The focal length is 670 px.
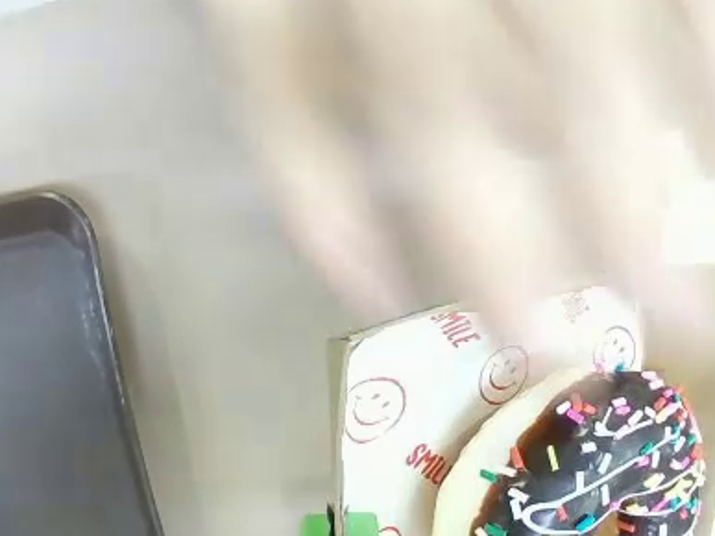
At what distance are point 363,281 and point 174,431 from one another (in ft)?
0.426

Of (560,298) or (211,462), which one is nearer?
(560,298)

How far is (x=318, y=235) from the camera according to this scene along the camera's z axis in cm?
33.9

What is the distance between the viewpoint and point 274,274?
34.1cm

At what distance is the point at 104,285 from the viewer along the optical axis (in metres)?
0.333

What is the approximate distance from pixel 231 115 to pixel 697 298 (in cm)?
23.9

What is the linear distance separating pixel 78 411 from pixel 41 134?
0.150 metres

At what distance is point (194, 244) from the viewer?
337 mm

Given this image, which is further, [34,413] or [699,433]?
[34,413]

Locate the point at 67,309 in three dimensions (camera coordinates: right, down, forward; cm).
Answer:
(-15.3, 1.9, 33.1)

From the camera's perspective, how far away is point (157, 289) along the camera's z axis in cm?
33.7

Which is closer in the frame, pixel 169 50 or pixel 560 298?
pixel 560 298

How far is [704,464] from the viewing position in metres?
0.186

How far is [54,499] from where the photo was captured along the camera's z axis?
339 millimetres

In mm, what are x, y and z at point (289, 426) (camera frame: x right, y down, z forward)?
(-37, 84, 350)

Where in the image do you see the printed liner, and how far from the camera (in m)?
[407, 422], 0.158 m

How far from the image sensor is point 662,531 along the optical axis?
170mm
